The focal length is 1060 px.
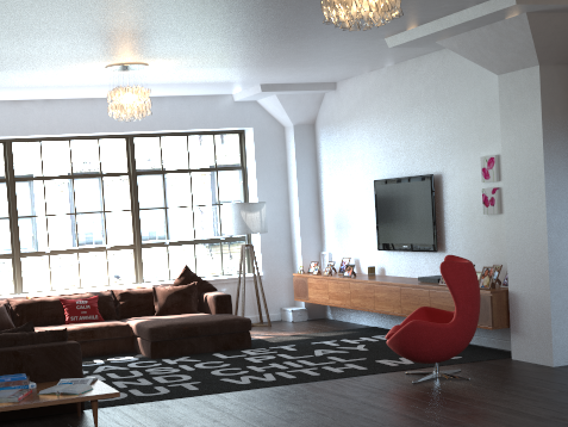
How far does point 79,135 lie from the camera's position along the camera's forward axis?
13.2 m

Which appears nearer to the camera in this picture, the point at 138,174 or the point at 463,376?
the point at 463,376

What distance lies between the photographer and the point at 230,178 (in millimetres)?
14138

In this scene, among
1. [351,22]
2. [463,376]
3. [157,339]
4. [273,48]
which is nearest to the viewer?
[351,22]

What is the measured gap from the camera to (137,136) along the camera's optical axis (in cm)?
1368

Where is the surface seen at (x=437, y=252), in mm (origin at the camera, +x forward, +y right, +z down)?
(11251, 1621, 414)

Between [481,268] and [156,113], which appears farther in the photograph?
[156,113]

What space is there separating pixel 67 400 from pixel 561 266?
171 inches

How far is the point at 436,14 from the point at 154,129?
5.41 m

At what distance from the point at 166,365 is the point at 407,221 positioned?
3153mm

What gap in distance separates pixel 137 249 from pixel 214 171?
58.7 inches

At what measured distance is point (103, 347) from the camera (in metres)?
11.4

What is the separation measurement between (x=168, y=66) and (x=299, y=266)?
4080 mm

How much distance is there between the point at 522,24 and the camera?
341 inches

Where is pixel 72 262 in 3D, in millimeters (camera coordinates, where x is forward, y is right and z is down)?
(13324, -2699, 629)

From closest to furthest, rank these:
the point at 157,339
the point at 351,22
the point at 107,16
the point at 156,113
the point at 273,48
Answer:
the point at 351,22, the point at 107,16, the point at 273,48, the point at 157,339, the point at 156,113

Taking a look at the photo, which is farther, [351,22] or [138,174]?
[138,174]

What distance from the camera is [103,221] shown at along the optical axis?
530 inches

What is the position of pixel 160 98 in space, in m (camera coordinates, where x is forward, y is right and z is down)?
(13.43, -1.57, -1.45)

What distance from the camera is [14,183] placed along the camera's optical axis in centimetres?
1302

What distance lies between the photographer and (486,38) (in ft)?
30.1

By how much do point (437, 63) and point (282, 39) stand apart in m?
2.17

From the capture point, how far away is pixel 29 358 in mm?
8008
